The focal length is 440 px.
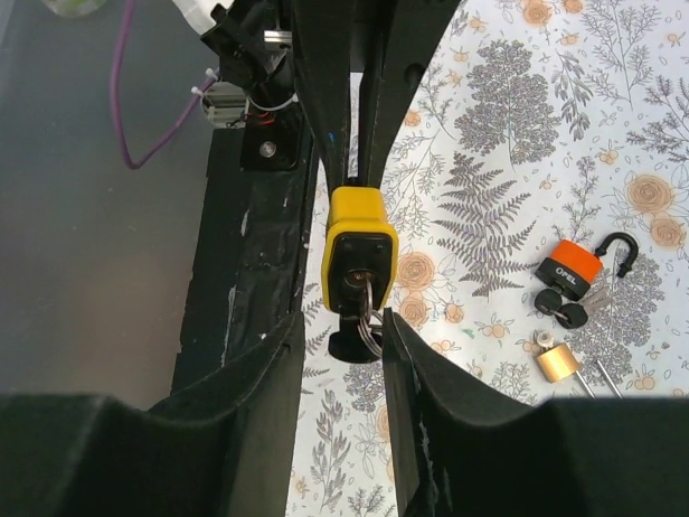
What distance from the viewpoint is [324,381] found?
1.418 ft

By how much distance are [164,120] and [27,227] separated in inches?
8.80

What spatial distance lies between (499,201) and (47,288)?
531 mm

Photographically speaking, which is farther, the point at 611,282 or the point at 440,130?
the point at 440,130

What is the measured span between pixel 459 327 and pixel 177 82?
46.4cm

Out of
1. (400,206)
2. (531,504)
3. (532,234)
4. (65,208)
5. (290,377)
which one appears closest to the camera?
(531,504)

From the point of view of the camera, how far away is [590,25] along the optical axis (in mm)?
478

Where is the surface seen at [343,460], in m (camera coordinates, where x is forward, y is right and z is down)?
(0.409, -0.001, 0.190)

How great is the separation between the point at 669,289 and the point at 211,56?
1.894 feet

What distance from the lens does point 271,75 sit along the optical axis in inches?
18.37

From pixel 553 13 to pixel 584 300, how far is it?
0.324 metres

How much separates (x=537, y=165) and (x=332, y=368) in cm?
29.3

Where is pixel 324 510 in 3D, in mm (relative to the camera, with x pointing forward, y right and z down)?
(401, -18, 234)

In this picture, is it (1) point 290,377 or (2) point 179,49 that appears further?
(2) point 179,49

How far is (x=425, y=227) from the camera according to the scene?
45.3 centimetres

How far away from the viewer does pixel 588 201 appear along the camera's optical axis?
428mm

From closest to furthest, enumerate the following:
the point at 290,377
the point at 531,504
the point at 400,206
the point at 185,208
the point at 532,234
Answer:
the point at 531,504 → the point at 290,377 → the point at 532,234 → the point at 400,206 → the point at 185,208

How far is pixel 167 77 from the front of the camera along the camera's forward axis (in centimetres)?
57.6

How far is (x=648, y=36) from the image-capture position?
462 mm

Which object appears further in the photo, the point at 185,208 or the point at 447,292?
the point at 185,208

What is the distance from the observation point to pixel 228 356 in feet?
1.505

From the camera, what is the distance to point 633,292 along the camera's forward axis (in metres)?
0.399

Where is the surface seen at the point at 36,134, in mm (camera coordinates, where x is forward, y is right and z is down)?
(597, -420, -168)
